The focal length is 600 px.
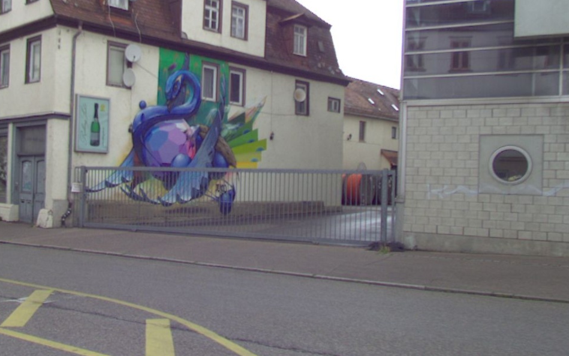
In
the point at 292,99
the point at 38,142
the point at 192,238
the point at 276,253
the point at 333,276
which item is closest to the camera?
the point at 333,276

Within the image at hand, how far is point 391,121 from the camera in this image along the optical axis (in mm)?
51817

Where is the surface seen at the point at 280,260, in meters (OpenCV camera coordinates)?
(-0.14, 1.82, 13.89)

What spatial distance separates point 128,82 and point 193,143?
147 inches

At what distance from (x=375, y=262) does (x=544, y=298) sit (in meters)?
4.42

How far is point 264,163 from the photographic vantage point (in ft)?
86.0

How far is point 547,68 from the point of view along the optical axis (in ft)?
49.6

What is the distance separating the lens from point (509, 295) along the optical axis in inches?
394

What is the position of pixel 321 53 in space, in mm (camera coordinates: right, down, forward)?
(1698, -5996, 30344)

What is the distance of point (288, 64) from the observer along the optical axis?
27665 millimetres

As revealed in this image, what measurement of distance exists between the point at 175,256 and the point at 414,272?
17.2ft

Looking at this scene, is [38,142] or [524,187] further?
[38,142]

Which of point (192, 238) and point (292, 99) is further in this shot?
point (292, 99)

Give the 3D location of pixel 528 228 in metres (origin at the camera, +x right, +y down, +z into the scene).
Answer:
(5.58, 1.14, 15.11)

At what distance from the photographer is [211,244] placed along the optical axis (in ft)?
54.4

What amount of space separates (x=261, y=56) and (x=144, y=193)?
8.41 m

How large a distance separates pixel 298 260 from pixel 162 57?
1133cm

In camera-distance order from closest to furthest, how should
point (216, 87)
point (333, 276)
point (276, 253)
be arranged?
point (333, 276), point (276, 253), point (216, 87)

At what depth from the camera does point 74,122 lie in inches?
750

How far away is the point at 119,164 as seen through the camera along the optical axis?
20412mm

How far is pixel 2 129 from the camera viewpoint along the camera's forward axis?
20717 millimetres

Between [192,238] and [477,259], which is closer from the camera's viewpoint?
[477,259]

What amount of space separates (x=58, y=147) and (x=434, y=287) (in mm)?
12963
